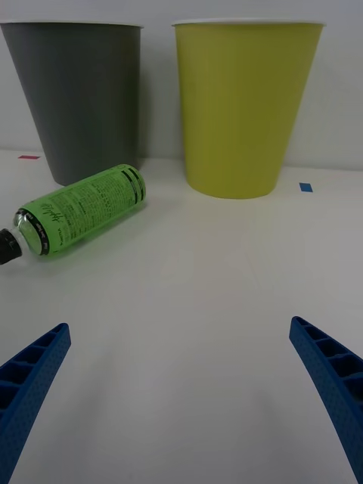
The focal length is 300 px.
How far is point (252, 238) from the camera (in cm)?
37.7
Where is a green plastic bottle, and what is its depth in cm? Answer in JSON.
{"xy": [58, 221], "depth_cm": 31.3}
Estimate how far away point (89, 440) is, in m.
0.18
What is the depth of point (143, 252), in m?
0.35
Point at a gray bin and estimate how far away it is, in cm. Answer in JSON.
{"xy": [82, 98], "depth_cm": 41.3}
